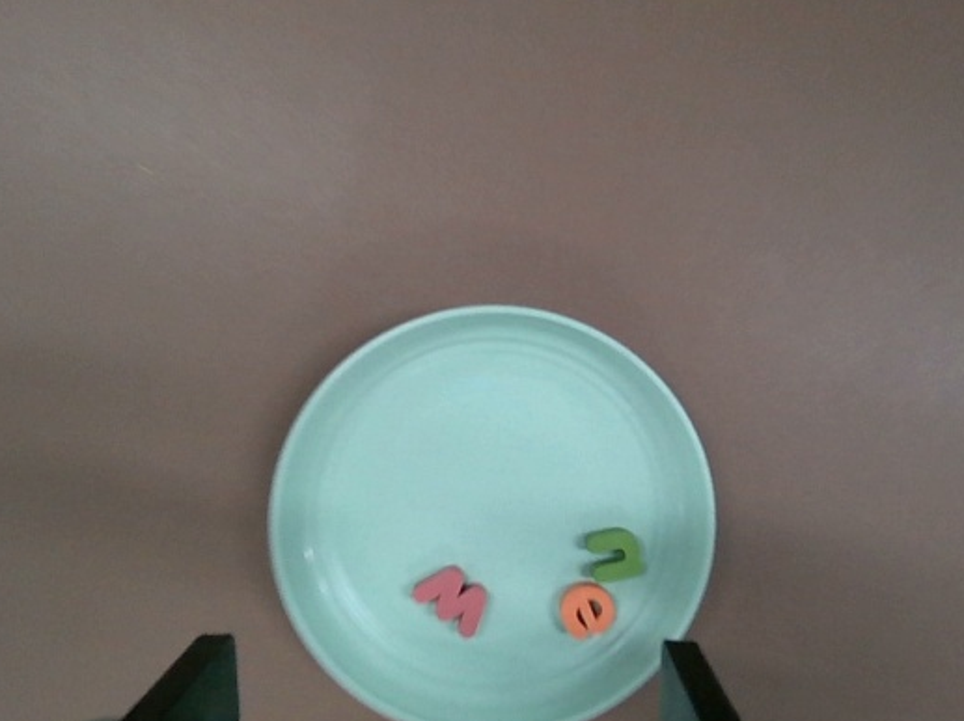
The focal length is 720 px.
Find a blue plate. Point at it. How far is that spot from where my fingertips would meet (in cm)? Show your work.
Where the fingertips would meet: at (454, 656), depth ≈ 16.4 cm
Blue plate: at (487, 436), depth ≈ 33.6 cm
Ahead = object depth - fingertip depth = 33.6 - 16.4 = 17.2 cm
Right of the fingertips ≈ 0.4 cm
Down from the fingertips ≈ -4.0 cm
Distance = √(ahead² + right² + down²) = √(17.2² + 0.4² + (-4.0)²) = 17.7 cm
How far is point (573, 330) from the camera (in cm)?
31.2
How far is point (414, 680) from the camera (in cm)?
34.1
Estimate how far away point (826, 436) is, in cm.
34.8
